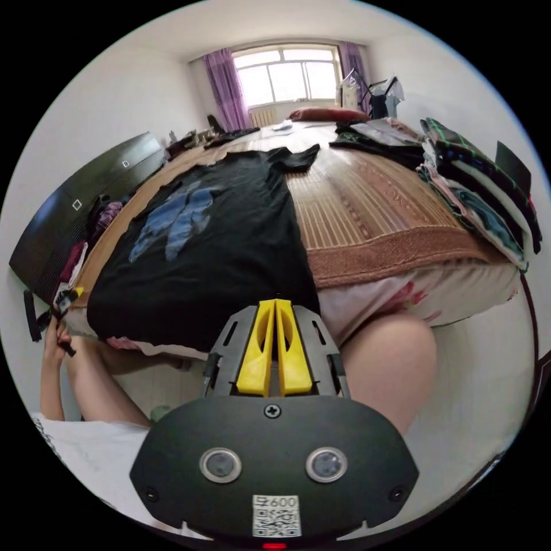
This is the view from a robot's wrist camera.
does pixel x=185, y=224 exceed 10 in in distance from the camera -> yes
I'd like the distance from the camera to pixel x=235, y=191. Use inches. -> The depth is 18.3 in.
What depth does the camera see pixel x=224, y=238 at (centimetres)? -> It's 34.4 cm away.
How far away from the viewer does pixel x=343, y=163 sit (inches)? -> It's about 16.6 in away.
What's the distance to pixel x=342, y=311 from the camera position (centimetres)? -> Roughly 23.0 cm from the viewpoint.
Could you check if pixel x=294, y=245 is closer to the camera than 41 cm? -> yes
